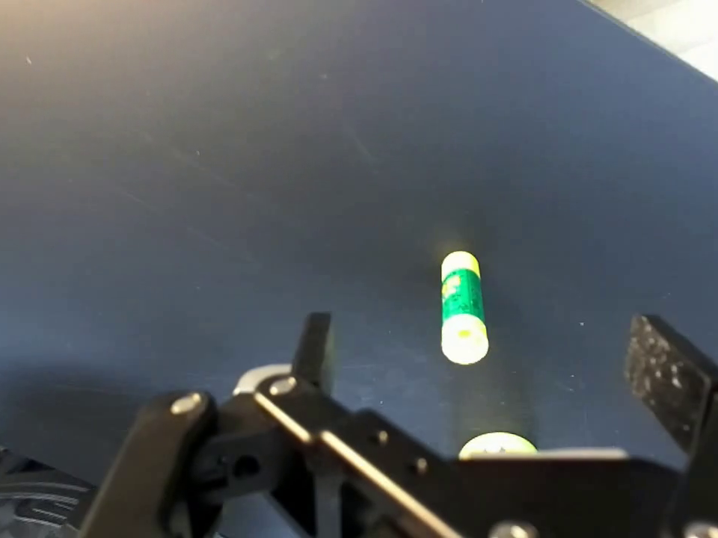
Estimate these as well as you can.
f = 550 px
Input: Of the spot at pixel column 497, row 511 and the spot at pixel column 206, row 168, which is a longer way from the camera?
[1] the spot at pixel column 206, row 168 [2] the spot at pixel column 497, row 511
Output: [1] the spot at pixel column 206, row 168
Input: How far off is the spot at pixel column 206, row 279 from whoever took this picture?
[1] 291 mm [2] 507 mm
Output: [2] 507 mm
Input: Please report the distance between the lens and the spot at pixel column 194, row 434.
[1] 101 mm [2] 204 mm
Output: [1] 101 mm
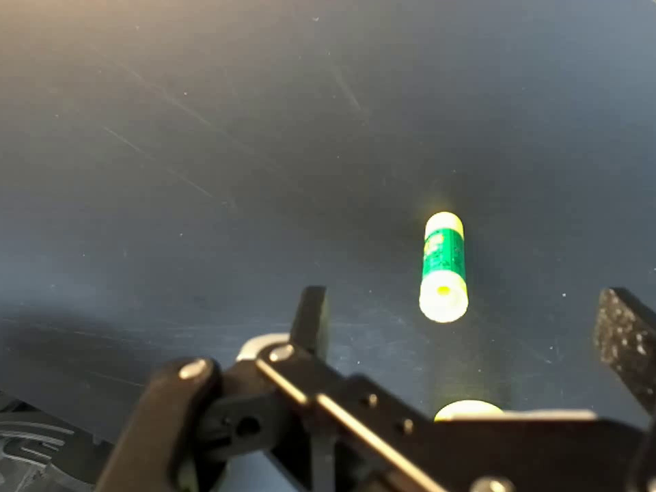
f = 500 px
Input: Of the spot at pixel column 300, row 375 and the spot at pixel column 3, row 207, which is a longer way from the camera?
[1] the spot at pixel column 3, row 207 [2] the spot at pixel column 300, row 375
Output: [1] the spot at pixel column 3, row 207
Input: How far off is the spot at pixel column 96, row 210 from whoever took this picture?
[1] 256 mm [2] 135 mm [3] 484 mm [4] 915 mm
Output: [3] 484 mm
Input: Please report the distance between the lens and the spot at pixel column 118, row 258.
[1] 2429 mm [2] 231 mm [3] 507 mm [4] 1109 mm
Output: [3] 507 mm
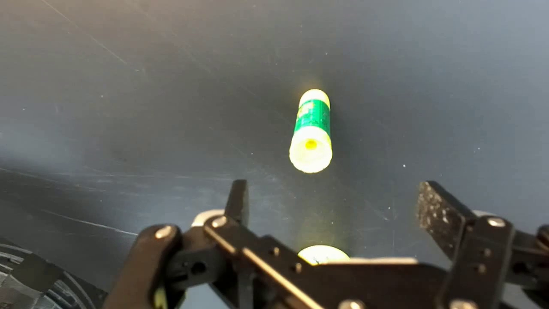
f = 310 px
Input: Of the spot at pixel column 21, row 134 and the spot at pixel column 72, row 268, which is a longer way from the camera?
[1] the spot at pixel column 72, row 268 [2] the spot at pixel column 21, row 134
Output: [1] the spot at pixel column 72, row 268
Input: How far off is the spot at pixel column 505, row 107 from whoever took this picture?
[1] 1069 mm [2] 306 mm [3] 1998 mm [4] 572 mm
Output: [2] 306 mm
Input: Please report the distance between the lens and the spot at pixel column 373, row 79.
[1] 1475 mm [2] 142 mm [3] 309 mm [4] 675 mm
Output: [3] 309 mm
